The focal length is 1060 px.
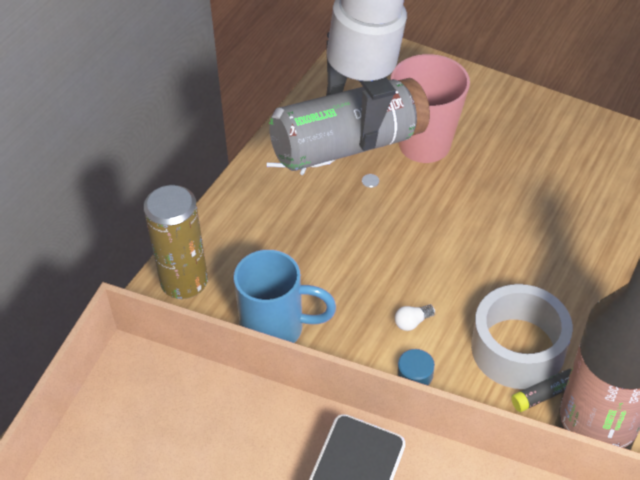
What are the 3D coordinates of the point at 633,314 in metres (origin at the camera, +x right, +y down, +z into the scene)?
(0.254, 0.060, 0.864)

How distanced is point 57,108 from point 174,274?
359 mm

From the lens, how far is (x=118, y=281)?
1.676 meters

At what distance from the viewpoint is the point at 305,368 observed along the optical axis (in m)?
1.049

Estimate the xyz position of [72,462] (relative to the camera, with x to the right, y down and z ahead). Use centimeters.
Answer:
(-24.1, 21.7, 103.7)

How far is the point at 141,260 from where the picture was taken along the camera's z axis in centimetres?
171.8

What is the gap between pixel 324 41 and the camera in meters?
2.774

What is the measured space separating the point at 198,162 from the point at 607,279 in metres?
0.807

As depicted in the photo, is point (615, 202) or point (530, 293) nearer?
point (530, 293)

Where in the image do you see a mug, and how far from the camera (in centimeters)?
(270, 284), 113.3 centimeters

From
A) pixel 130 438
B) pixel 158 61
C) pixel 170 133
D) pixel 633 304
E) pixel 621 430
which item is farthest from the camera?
pixel 170 133

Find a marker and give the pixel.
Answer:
[541,391]

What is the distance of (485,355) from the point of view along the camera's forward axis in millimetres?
1076

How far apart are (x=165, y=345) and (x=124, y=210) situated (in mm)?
528

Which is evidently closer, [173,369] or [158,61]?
[173,369]

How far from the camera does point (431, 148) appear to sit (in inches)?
49.79

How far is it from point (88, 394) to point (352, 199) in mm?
381

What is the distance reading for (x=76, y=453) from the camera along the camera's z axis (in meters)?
1.043

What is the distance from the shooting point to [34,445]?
1.026m
